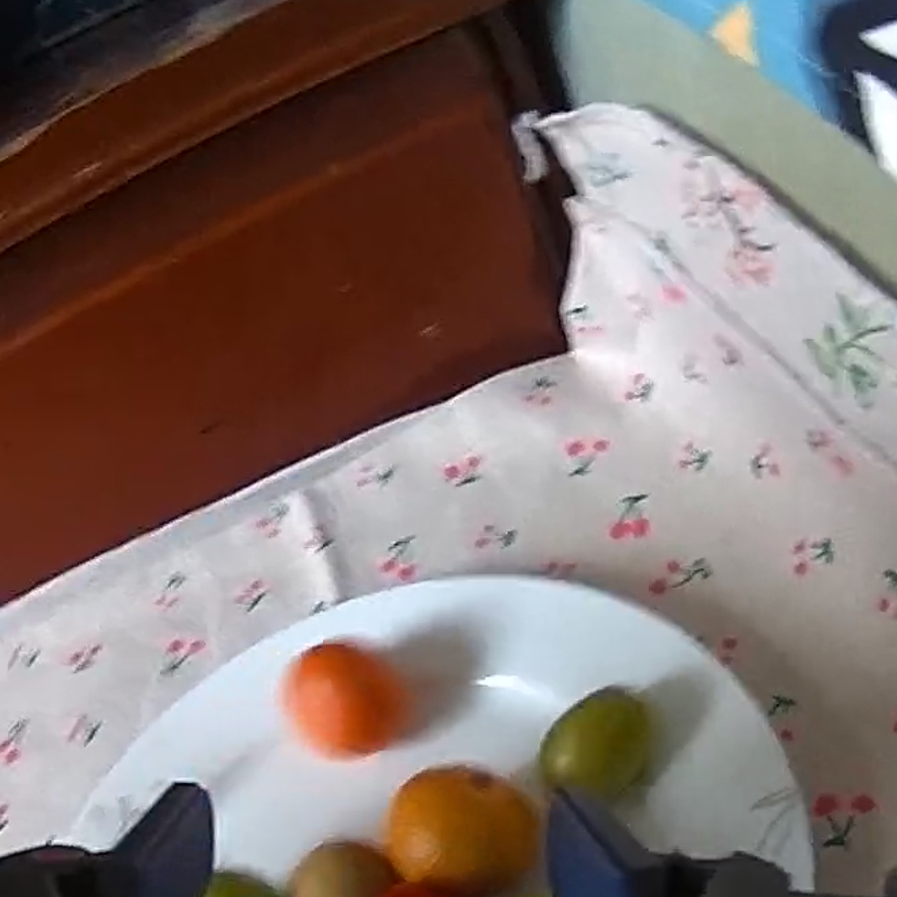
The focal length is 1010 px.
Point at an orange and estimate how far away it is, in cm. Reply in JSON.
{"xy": [345, 696], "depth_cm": 26.8}
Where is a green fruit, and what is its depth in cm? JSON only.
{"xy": [600, 737], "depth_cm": 22.5}
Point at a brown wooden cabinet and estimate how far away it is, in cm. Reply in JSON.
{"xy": [64, 391], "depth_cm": 34.0}
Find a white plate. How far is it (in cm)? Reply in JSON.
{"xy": [525, 635], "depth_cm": 27.5}
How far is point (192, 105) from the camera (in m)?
0.275
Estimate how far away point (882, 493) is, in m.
0.217
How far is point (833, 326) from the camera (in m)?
0.202
